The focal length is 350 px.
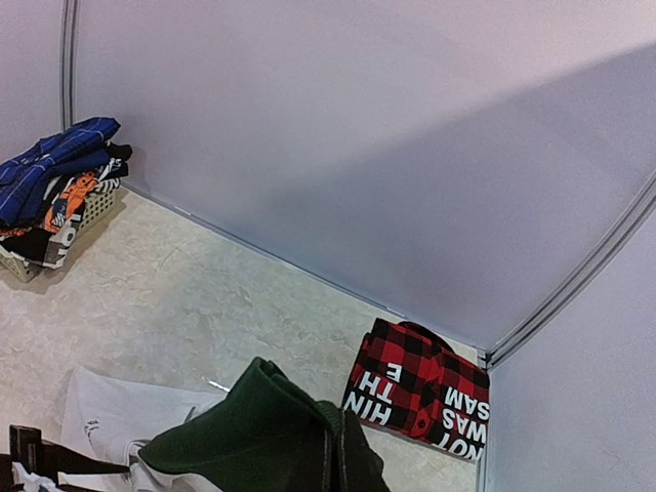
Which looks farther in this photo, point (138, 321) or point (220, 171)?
point (220, 171)

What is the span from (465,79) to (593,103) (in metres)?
0.214

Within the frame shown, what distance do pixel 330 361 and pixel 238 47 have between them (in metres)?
0.559

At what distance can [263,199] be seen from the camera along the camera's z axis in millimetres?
668

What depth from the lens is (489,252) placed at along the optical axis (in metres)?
0.604

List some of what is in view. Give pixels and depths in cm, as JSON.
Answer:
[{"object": "white basket", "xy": [90, 210], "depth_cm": 56.8}, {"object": "folded red-and-black plaid shirt", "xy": [420, 390], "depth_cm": 55.8}]

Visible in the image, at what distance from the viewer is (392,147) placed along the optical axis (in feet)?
1.787

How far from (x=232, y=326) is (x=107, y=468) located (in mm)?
376

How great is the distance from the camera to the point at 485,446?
56.0cm

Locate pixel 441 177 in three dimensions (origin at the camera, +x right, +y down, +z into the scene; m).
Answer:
(0.184, -0.110, 0.551)

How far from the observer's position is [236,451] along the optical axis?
11.3cm

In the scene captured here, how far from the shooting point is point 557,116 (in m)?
0.435

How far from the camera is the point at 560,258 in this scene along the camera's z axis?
568 mm

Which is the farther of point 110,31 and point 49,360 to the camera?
point 110,31

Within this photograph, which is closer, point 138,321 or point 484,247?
point 138,321

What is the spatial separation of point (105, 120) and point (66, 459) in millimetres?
577

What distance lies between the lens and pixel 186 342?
1.697 ft

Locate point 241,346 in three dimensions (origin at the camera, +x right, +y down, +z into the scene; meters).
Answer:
(-0.146, 0.169, 0.549)
